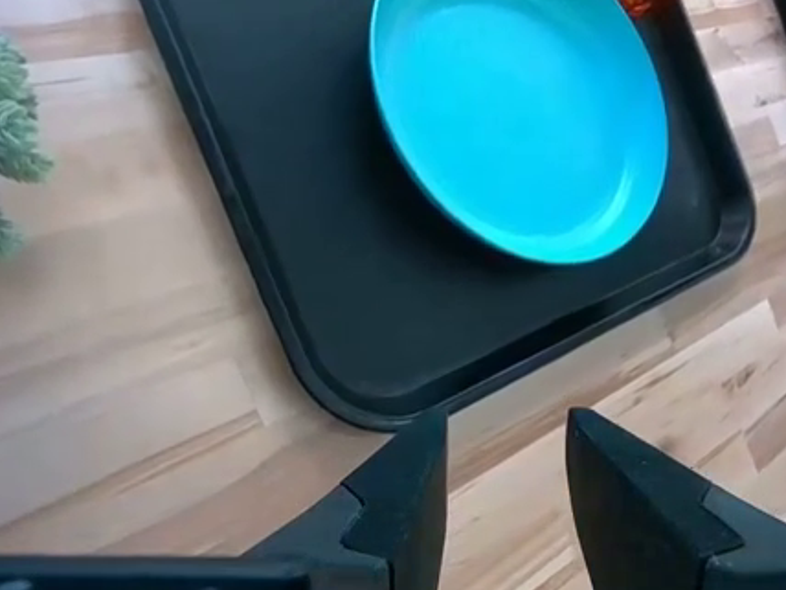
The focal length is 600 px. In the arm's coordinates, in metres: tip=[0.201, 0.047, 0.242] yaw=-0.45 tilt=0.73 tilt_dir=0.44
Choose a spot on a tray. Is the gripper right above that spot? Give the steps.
Tray: at (401, 326)
Spot straight below the gripper: (253, 450)
Error right in the image ≈ 0.085 m
Error up in the image ≈ 0.079 m
Image right, in the arm's axes = (cos(yaw), sin(yaw)) = (cos(-0.45), sin(-0.45)) = (0.900, -0.435)
Image up, in the arm's axes = (-sin(yaw), cos(yaw)) = (0.435, 0.900)
Move = error right * image right + error up * image up = 0.085 * (0.900, -0.435) + 0.079 * (0.435, 0.900) = (0.111, 0.034) m
New position = tip + move = (0.201, 0.047) + (0.111, 0.034) = (0.312, 0.081) m
Length of the move = sqrt(0.111^2 + 0.034^2) = 0.116 m
Lined up (within 0.02 m)? 0.116 >= 0.02, so no
